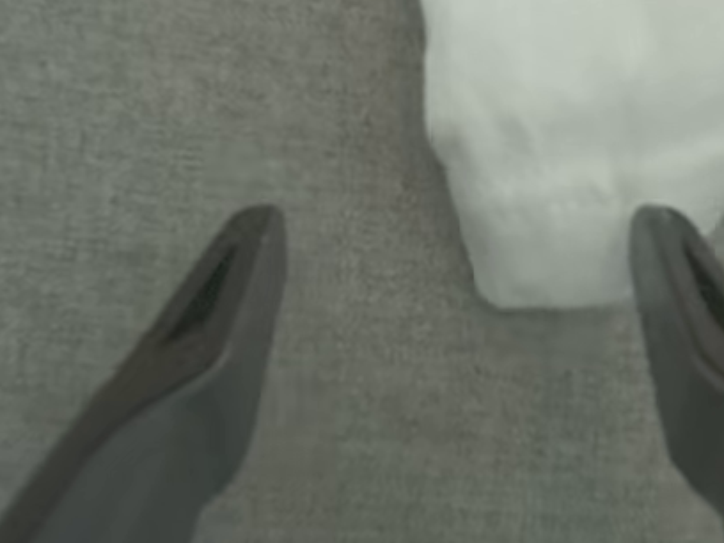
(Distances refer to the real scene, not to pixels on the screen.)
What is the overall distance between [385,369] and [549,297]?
0.080ft

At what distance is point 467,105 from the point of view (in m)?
0.10

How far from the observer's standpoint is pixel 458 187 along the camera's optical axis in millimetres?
109

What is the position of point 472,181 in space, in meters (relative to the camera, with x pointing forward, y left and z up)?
(0.107, -0.014, 0.011)

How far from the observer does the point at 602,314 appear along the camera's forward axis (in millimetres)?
122

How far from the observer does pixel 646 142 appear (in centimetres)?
10.6

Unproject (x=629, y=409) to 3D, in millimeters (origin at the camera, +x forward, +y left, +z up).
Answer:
(122, -38, -19)

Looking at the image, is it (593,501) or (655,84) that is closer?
(655,84)

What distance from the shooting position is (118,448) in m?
0.07

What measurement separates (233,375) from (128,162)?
4.6 centimetres

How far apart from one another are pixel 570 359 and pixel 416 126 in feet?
0.13

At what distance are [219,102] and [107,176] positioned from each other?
0.02 meters

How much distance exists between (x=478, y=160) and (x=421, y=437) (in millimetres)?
40

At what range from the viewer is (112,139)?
119 mm

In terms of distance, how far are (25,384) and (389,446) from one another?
0.159 ft

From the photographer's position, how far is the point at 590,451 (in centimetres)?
12.2

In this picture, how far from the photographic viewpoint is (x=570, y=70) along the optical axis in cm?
10.1

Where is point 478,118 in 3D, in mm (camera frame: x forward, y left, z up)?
(104, -14, 19)

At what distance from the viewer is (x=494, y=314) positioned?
0.12m
